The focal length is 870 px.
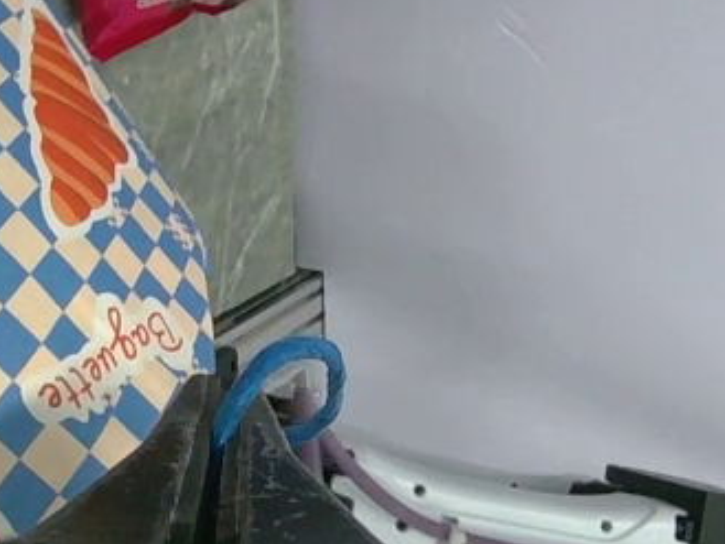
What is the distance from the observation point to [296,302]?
89.4 cm

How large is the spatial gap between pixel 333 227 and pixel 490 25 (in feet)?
0.849

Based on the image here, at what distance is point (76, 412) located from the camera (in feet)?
0.631

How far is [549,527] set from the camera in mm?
418

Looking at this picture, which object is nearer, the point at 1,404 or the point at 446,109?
the point at 1,404

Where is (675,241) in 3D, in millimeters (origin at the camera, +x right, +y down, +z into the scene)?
(278, -27, 808)

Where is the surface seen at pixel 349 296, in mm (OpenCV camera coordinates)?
(-16, 27, 943)

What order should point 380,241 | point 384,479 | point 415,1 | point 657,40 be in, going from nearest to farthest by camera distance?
point 384,479 < point 657,40 < point 415,1 < point 380,241

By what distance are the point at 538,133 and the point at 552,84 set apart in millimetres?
45

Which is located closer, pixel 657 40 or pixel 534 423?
pixel 657 40

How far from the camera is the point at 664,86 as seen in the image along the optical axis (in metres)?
0.766

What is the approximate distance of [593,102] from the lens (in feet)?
2.594

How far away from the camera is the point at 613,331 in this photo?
0.855 m

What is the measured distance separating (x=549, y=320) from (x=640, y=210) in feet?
0.455

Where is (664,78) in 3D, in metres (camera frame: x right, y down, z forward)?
(0.254, -0.164, 0.764)

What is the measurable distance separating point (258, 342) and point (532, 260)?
0.276 meters

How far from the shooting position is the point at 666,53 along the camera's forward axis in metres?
0.757

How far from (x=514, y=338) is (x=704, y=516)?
0.467 metres

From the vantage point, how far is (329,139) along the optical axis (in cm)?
89.2

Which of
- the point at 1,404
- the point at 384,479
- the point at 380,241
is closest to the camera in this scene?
the point at 1,404

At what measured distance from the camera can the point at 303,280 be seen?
907 mm

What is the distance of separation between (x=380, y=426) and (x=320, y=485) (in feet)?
2.980
